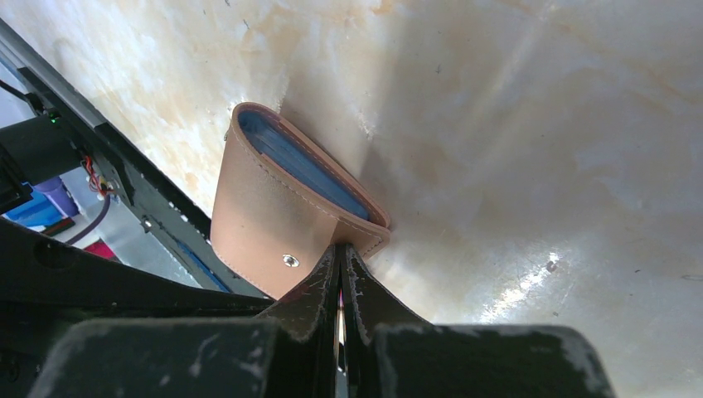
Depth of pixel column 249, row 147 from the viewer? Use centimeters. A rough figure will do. 13 cm
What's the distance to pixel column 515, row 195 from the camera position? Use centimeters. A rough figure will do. 10 cm
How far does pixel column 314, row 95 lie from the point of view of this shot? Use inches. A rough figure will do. 5 in
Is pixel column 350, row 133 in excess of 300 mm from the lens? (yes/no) no
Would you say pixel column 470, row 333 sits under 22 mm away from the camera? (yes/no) no
